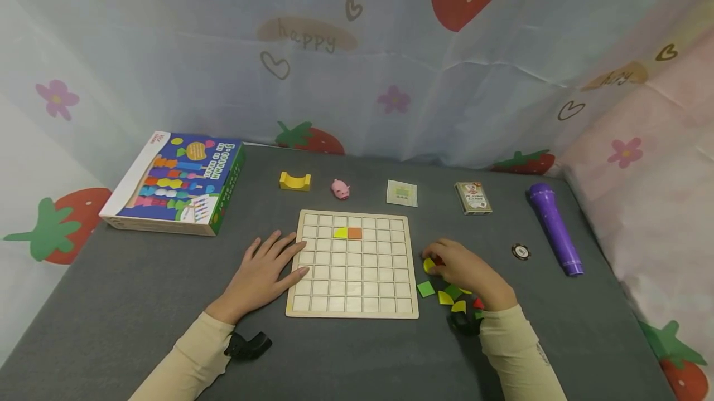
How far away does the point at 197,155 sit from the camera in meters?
0.563

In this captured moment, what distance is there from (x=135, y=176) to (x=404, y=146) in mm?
553

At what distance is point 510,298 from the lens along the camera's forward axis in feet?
1.373

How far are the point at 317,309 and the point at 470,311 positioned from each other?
26.4 centimetres

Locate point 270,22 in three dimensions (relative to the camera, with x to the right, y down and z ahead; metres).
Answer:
(-0.142, -0.311, 0.449)

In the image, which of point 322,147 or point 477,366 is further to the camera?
point 322,147

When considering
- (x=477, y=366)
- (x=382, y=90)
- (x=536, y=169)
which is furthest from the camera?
(x=536, y=169)

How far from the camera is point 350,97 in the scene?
1.876 feet

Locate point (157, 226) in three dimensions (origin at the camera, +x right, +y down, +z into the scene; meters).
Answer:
(-0.348, 0.050, 0.491)

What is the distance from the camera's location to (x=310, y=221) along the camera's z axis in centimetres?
57.0

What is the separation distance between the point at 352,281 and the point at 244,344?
0.195m

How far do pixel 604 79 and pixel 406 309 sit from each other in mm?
561

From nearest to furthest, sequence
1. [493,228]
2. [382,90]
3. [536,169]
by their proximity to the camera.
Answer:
[382,90]
[493,228]
[536,169]

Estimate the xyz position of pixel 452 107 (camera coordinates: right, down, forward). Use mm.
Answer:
(194, -219, 604)

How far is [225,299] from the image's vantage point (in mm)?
418

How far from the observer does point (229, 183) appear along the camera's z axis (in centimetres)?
56.2

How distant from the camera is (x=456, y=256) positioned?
0.473 metres

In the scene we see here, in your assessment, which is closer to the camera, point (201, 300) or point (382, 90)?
point (201, 300)

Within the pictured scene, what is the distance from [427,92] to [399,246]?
1.133ft

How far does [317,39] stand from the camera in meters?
0.451

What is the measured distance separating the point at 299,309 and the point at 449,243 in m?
0.285

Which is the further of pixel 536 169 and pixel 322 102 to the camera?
pixel 536 169

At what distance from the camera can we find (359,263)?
1.753 feet
